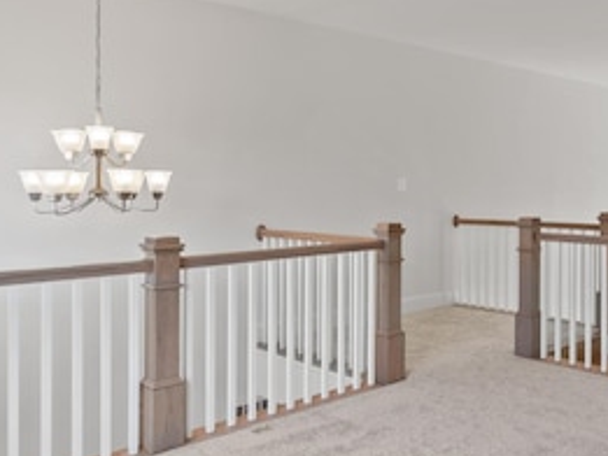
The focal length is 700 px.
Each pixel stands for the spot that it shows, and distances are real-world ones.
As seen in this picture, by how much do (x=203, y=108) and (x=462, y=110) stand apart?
2.77 meters

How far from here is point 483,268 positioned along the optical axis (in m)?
6.55

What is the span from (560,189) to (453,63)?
222 centimetres

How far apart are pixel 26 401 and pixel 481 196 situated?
4.33 m

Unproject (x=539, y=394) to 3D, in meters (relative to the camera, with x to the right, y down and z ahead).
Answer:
(1.36, 0.97, 3.92)

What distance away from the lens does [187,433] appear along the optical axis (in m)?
3.60

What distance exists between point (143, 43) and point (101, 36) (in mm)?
275

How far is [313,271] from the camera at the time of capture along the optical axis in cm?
433

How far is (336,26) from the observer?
5889 mm

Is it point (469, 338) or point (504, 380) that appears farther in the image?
point (469, 338)

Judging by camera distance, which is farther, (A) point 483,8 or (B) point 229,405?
(A) point 483,8

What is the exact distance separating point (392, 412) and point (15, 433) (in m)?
1.70

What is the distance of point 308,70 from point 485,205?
2.44 meters

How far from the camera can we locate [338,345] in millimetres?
4236

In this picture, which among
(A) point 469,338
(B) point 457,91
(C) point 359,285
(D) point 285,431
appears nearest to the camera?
(D) point 285,431

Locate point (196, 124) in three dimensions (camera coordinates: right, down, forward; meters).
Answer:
(-0.72, -0.75, 5.33)

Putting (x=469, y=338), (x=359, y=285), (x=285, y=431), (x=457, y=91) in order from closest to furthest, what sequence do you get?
(x=285, y=431) < (x=359, y=285) < (x=469, y=338) < (x=457, y=91)

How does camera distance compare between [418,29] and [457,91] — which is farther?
[457,91]

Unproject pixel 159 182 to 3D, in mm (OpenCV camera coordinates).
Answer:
(-749, -261, 4171)

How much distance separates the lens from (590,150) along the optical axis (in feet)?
27.0

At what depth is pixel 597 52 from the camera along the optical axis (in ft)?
20.7

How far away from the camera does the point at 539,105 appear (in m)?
7.61

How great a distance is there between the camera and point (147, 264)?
11.5 feet
